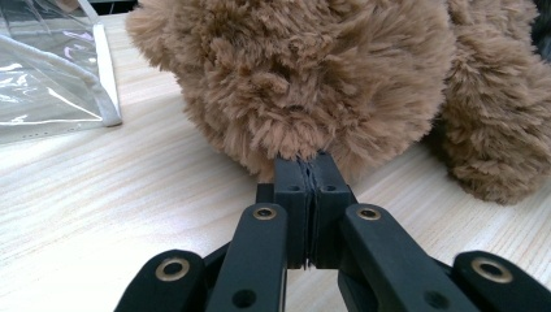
the camera and pixel <372, 191> less than 0.4 m apart?
(a) Yes
(b) No
Answer: (a)
So how far away from us is pixel <177, 99> in this picture?
(a) 0.129 m
(b) 0.224 m
Answer: (b)
How far is pixel <225, 146> located from pixel <372, 191>?
(a) 0.056 m
(b) 0.096 m
Answer: (b)
What's the depth to pixel <225, 146>?
(a) 0.124 m
(b) 0.189 m
Answer: (a)
